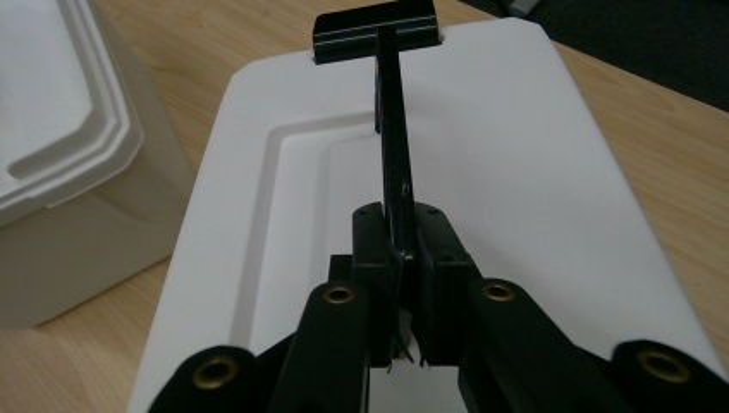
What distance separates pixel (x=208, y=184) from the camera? 7.6in.
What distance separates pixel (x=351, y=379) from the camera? 2.0in.
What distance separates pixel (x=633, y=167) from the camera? 11.6in.
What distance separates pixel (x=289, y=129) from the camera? 8.1in.
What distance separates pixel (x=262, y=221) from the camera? 7.2in.
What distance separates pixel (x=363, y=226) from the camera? 3.7in.
